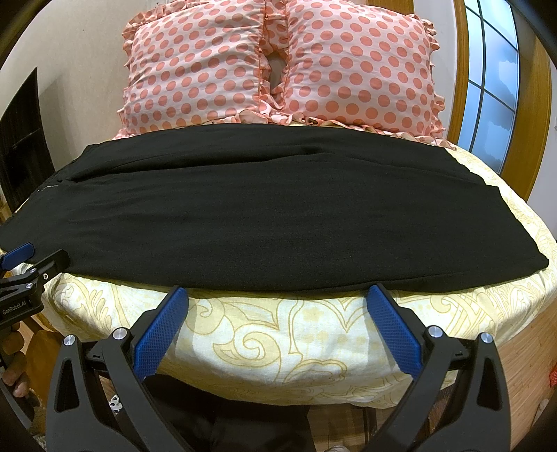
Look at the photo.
### how about the spot at pixel column 415, row 175, is it farther than 30 cm from the camera
nope

### Depth to the spot at pixel column 392, row 338, please.
Approximately 7.6 cm.

### Which is the far one, the spot at pixel column 460, row 282 or the spot at pixel column 251, row 77?
Farther: the spot at pixel column 251, row 77

### Check: the spot at pixel column 361, row 310 nearer than 20 cm to camera?
yep

### If I'm looking through this camera, how far away is the spot at pixel column 334, row 198?
16.9 cm from the camera.

### Work out how far the spot at pixel column 124, row 280 is from the camera's viewpoint.
Looks like 11.7 cm.

